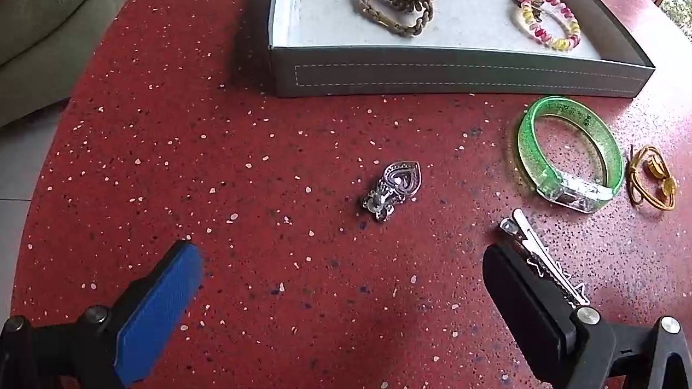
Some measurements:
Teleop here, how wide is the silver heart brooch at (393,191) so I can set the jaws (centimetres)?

1.6 cm

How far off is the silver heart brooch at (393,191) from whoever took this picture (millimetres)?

153 mm

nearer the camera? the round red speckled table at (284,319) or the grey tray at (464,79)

the round red speckled table

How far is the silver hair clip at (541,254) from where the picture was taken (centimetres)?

13.1 cm

